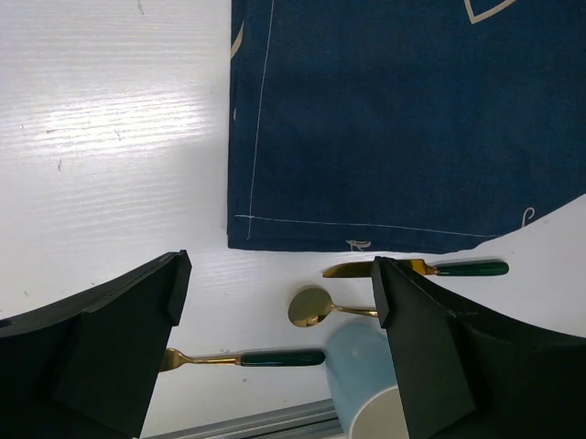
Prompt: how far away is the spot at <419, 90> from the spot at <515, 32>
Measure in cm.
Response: 9.7cm.

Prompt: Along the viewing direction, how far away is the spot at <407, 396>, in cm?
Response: 11.3cm.

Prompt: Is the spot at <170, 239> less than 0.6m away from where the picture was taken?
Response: Yes.

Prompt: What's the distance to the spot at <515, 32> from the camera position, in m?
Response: 0.305m.

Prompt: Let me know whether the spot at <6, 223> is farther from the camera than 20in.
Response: No.

